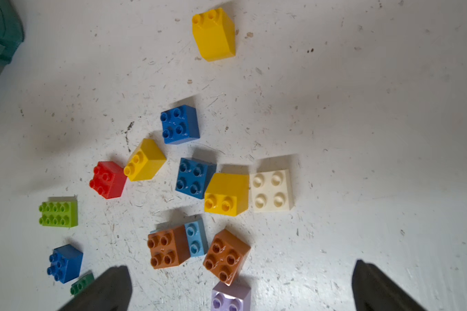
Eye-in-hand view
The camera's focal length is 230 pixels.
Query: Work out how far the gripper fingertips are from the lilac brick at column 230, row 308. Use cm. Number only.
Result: 13.5
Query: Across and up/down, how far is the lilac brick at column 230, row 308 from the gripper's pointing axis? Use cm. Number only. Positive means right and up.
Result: -0.7, -12.0
